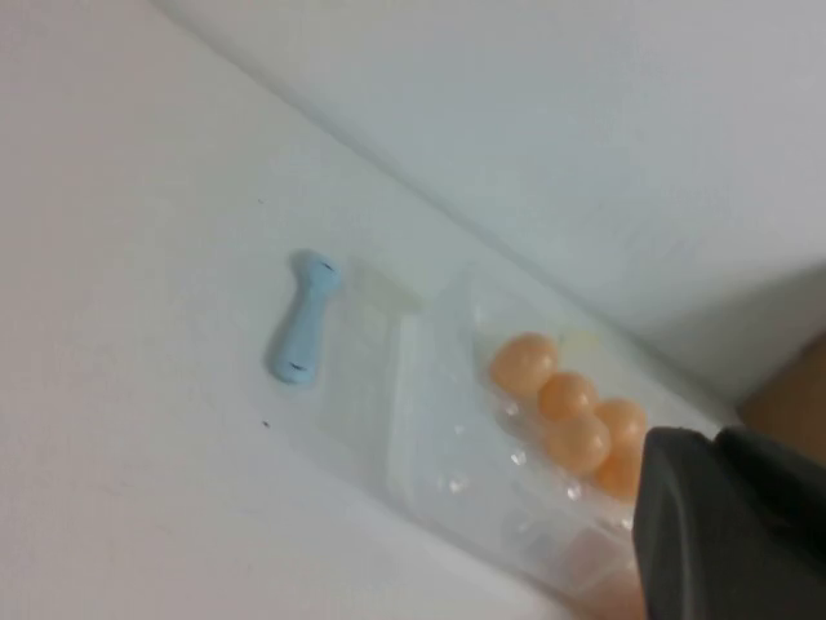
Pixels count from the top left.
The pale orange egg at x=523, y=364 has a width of 0.04 metres.
